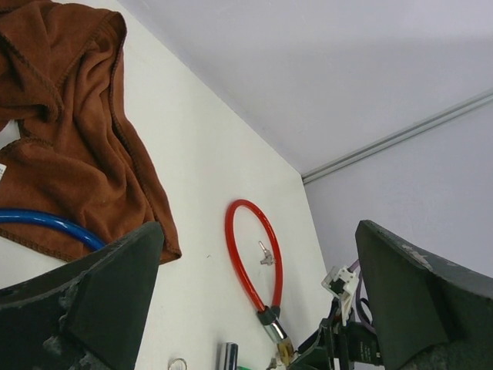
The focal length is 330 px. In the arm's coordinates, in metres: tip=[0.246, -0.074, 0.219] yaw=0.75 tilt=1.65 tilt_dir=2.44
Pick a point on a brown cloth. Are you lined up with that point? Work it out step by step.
Brown cloth: pixel (21, 52)
Going straight down, the gripper lands at: (4, 340)
Error right in the picture ~ -0.123 m, ignoring height (the point only appears right of the landing spot because of the viewpoint)
Error up in the picture ~ 0.210 m
Picture right, in the arm's axes = (cos(yaw), sin(yaw)) = (cos(0.75), sin(0.75)) = (0.732, 0.682)
Picture up, in the arm's axes = (-sin(yaw), cos(yaw)) = (-0.682, 0.732)
Move = error right * picture right + error up * picture up = -0.123 * (0.732, 0.682) + 0.210 * (-0.682, 0.732) = (-0.233, 0.070) m
New position = tip + move = (0.246, -0.074) + (-0.233, 0.070) = (0.013, -0.004) m
Distance to move = sqrt((-0.233)**2 + 0.070**2) = 0.243 m
Lined up (within 0.02 m)? 0.243 >= 0.02, so no
